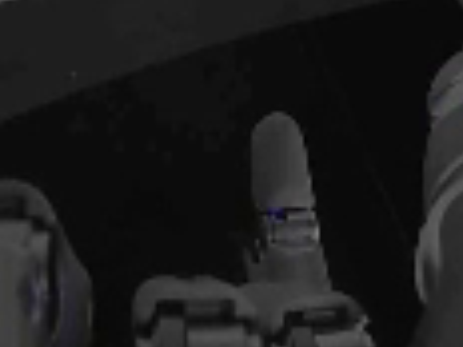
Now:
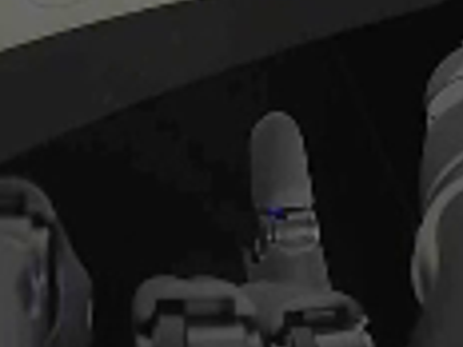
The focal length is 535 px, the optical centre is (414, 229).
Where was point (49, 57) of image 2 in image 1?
[11, 24]
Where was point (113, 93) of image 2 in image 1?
[80, 68]
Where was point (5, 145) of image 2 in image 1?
out of view
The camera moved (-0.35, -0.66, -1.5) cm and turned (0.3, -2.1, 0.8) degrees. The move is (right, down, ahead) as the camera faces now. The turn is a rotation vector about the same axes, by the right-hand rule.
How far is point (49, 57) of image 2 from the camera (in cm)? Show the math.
Same point in image 1: (11, 24)
Lens distortion: too large to triangulate
Depth by eye ~ 25.5 cm
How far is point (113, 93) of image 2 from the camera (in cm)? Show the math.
Same point in image 1: (80, 68)
Lens distortion: too large to triangulate
Depth by eye ~ 35.7 cm
